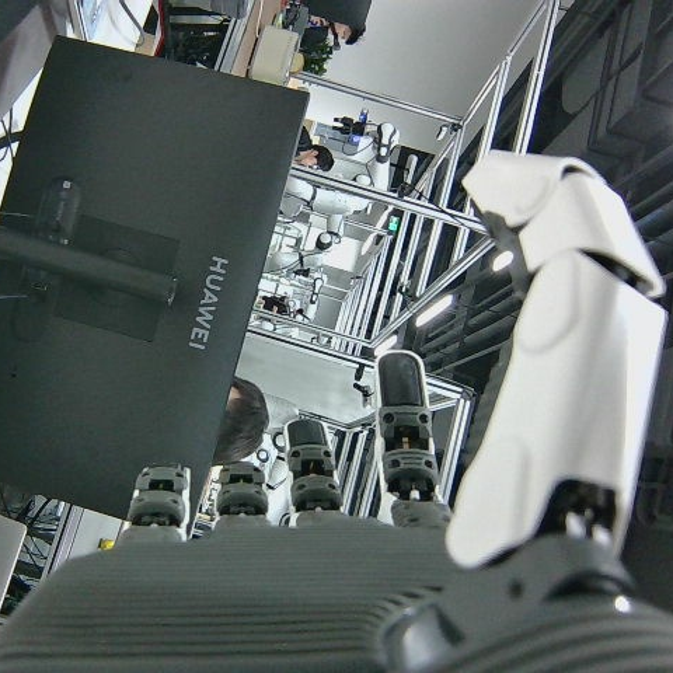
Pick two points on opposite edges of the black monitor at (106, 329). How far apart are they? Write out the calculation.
True size ≈ 52.4 cm
Endpoints: (61, 498), (178, 65)
Size in pixels = √((178 − 61)² + (498 − 65)²) = 449 px
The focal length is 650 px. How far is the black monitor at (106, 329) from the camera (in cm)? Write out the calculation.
Depth = focal length × true size / size in pixels = 650 × 52.4 / 449 = 75.9 cm
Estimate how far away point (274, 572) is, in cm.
10.1
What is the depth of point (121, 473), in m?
0.740
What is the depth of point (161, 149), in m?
0.758
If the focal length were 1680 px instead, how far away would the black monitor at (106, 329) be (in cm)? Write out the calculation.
Depth = focal length × true size / size in pixels = 1680 × 52.4 / 449 = 196.1 cm
